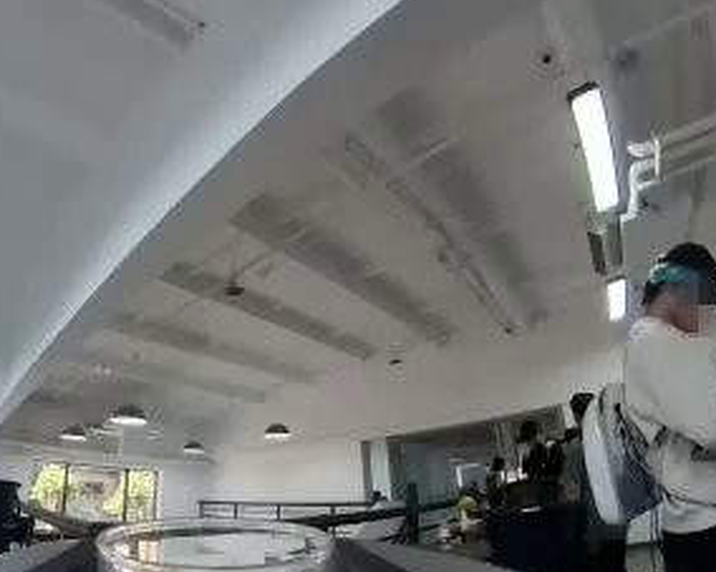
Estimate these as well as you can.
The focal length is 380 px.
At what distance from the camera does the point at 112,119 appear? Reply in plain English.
The depth of the point at 112,119 is 92.6 inches.
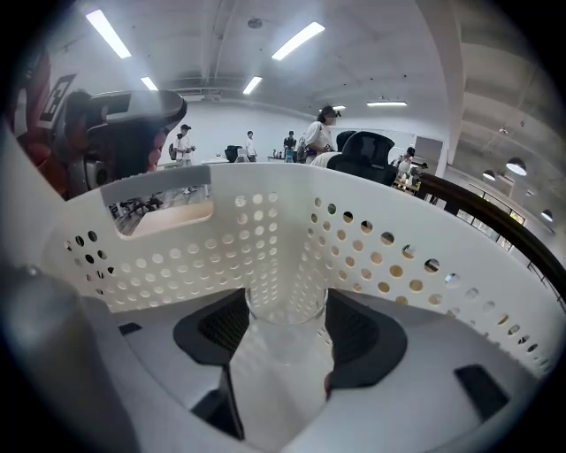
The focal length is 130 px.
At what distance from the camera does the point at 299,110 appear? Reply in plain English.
The depth of the point at 299,110 is 190.1 inches.
